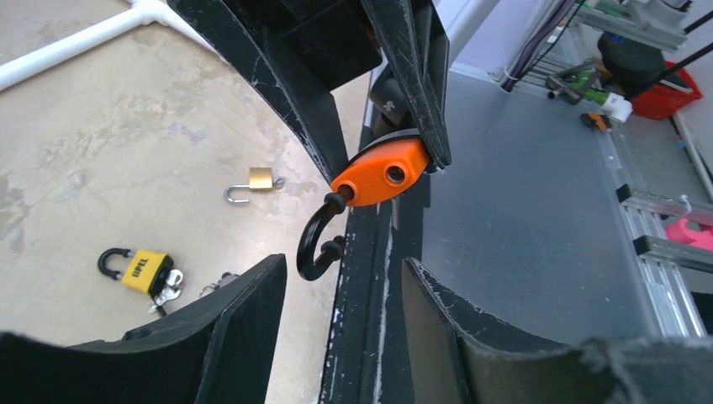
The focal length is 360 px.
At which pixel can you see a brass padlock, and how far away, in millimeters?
[260, 179], 518 millimeters

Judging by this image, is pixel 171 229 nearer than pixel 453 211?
Yes

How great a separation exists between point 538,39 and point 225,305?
0.81m

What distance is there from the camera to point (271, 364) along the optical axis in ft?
0.41

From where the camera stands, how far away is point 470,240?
0.56 m

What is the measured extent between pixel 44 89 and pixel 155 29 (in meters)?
0.21

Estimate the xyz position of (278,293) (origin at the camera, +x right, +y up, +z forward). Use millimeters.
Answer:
(-32, -33, 137)

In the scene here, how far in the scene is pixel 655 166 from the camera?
2185 millimetres

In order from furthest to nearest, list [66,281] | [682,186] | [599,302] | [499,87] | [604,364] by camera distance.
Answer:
[682,186], [499,87], [599,302], [66,281], [604,364]

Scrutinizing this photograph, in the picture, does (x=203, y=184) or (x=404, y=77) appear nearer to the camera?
(x=404, y=77)

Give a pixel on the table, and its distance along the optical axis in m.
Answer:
[101, 151], 0.494 m

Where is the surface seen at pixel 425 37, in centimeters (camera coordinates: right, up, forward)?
(3.0, 8.0, 17.1)

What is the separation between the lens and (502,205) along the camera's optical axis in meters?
0.61

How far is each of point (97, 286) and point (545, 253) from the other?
620 mm

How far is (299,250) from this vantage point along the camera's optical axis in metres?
0.14

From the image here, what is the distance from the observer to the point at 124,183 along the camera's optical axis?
0.48m

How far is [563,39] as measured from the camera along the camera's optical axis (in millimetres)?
968

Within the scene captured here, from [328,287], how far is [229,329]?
39.7 centimetres

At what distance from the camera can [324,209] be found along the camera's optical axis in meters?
0.15

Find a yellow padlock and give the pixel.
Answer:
(143, 269)
